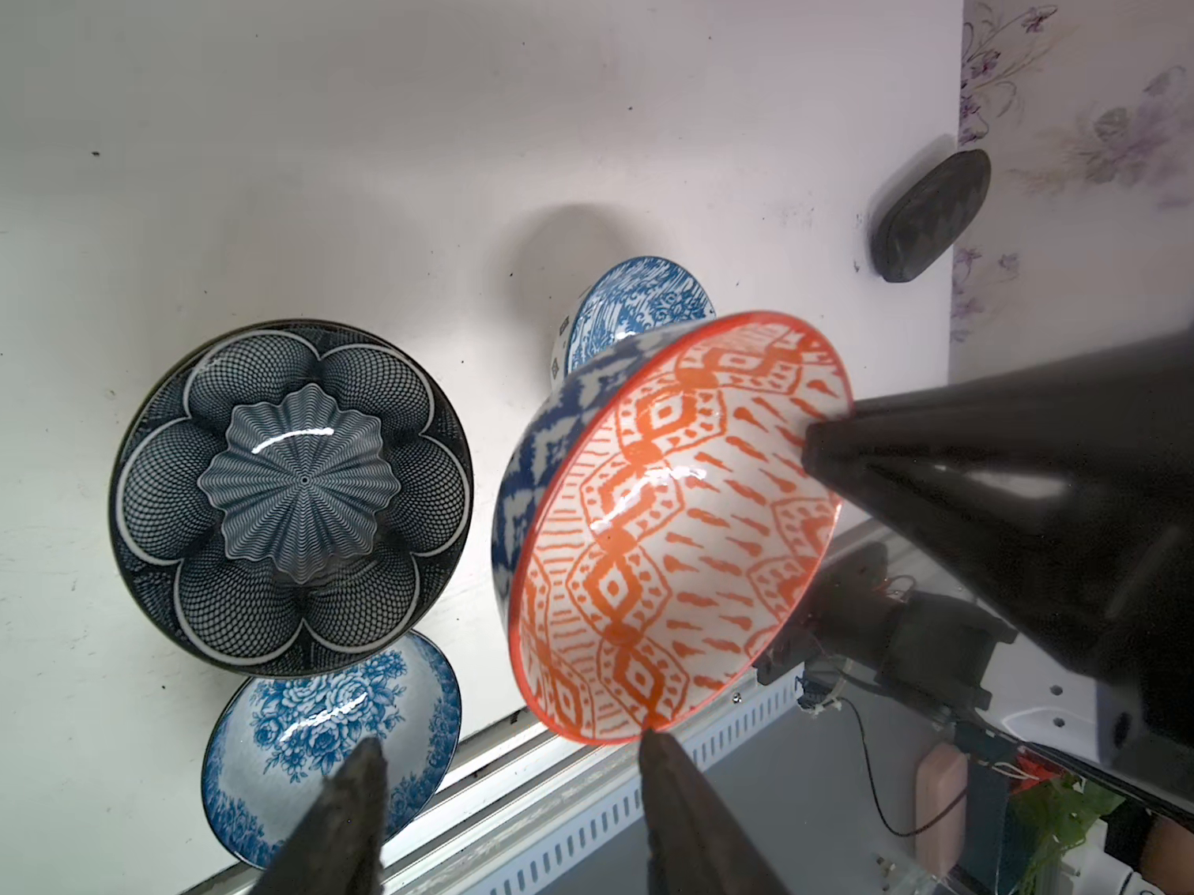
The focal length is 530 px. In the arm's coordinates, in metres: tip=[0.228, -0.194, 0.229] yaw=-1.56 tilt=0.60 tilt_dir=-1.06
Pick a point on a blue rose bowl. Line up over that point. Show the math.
Blue rose bowl: at (331, 731)
Spot straight below the gripper: (334, 522)
Gap right in the image ≈ 0.000 m
Gap up in the image ≈ -0.128 m
Image right, in the arm's axes = (cos(yaw), sin(yaw)) = (cos(-1.56), sin(-1.56)) = (0.011, -1.000)
Image up, in the arm's axes = (-sin(yaw), cos(yaw)) = (1.000, 0.011)
Move = gap right * image right + gap up * image up = 0.000 * (0.011, -1.000) + (-0.128) * (1.000, 0.011) = (-0.128, -0.001) m
Goal = tip + move = (0.228, -0.194) + (-0.128, -0.001) = (0.100, -0.195) m
Distance to move = sqrt((-0.128)^2 + (-0.001)^2) = 0.128 m
Lined up before the move (within 0.02 m)? 0.128 >= 0.02, so no
